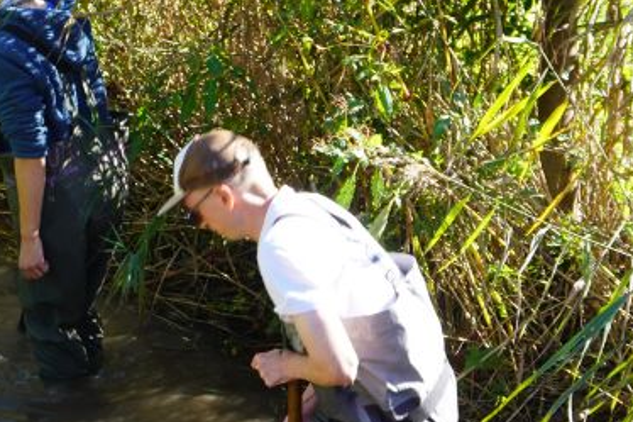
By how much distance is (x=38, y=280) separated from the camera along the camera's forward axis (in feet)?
15.9

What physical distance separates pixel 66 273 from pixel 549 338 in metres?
1.77

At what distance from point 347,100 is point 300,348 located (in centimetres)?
121

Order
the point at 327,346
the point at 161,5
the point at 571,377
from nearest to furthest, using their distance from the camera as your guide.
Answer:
the point at 327,346
the point at 571,377
the point at 161,5

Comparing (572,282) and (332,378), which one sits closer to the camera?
(332,378)

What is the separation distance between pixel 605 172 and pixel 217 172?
145cm

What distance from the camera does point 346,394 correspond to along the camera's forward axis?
332 cm

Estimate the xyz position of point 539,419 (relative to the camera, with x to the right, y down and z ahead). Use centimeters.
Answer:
(73, 69, 441)

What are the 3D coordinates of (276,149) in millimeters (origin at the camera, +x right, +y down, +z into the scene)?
(-147, -223, 4839)

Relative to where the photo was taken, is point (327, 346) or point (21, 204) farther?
point (21, 204)

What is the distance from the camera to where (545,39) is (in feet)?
14.3

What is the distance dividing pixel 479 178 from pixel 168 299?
1.73 meters

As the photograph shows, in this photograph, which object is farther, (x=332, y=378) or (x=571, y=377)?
(x=571, y=377)

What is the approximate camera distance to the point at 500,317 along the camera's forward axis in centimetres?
431

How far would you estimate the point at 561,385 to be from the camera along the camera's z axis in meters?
4.31

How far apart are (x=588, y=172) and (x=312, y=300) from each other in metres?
1.40

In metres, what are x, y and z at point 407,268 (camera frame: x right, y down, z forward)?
(0.23, 0.15, 3.42)

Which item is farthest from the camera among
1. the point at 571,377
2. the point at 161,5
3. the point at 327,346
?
the point at 161,5

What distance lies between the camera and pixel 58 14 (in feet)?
14.9

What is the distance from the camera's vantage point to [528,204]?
416 centimetres

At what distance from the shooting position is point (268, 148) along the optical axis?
4.85 m

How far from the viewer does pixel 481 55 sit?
14.5ft

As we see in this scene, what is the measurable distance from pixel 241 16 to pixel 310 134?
522 millimetres
